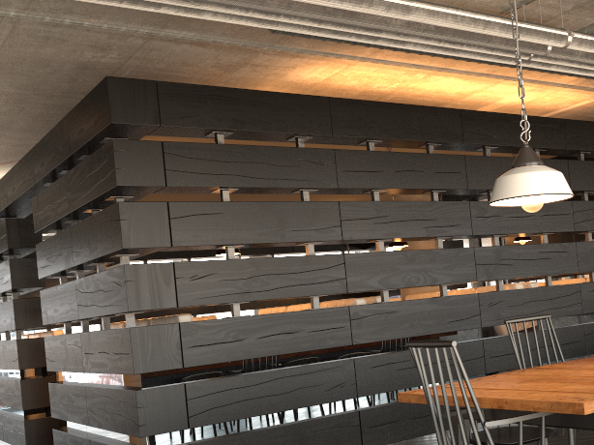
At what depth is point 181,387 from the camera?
213 inches

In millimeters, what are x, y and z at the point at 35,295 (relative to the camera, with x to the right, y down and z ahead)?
(-3002, 906, 10788)

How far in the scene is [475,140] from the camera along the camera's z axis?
6718 millimetres

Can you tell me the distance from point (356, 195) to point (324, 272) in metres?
5.37

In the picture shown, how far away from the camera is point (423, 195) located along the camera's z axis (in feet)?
31.3

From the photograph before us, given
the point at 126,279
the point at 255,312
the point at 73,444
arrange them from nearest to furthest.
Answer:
1. the point at 126,279
2. the point at 73,444
3. the point at 255,312

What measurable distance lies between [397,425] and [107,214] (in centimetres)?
248

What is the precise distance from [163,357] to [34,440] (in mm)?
3728

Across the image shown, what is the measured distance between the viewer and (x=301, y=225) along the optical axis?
591 centimetres

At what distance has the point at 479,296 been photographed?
257 inches

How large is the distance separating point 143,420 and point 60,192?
2.15m

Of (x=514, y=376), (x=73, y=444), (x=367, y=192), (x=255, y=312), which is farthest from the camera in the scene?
(x=255, y=312)

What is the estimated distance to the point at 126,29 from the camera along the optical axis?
18.8ft

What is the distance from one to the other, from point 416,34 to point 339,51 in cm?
165

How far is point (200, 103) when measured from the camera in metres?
5.72

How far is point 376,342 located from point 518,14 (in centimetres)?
260

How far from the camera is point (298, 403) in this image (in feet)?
18.7

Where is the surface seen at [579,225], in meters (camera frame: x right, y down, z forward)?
(2.57, 0.01, 7.15)

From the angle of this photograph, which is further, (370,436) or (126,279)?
(370,436)

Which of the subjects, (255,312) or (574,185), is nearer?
(574,185)

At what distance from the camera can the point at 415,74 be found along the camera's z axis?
6.94 m

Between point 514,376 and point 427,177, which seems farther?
point 427,177

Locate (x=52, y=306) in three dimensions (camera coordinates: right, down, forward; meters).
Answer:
(-1.86, 0.69, 7.13)
